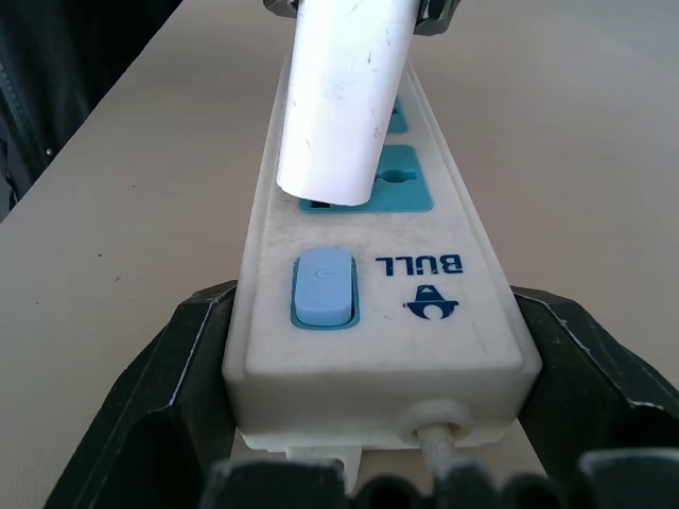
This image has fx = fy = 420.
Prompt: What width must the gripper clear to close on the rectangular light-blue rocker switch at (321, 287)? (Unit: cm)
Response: Roughly 1.1 cm

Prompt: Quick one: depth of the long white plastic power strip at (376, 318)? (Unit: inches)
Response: Roughly 3.0 in

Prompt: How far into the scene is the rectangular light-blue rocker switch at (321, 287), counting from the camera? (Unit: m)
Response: Roughly 0.077 m

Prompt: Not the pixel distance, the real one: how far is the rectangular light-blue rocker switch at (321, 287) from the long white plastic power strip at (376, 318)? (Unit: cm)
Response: Roughly 1.1 cm

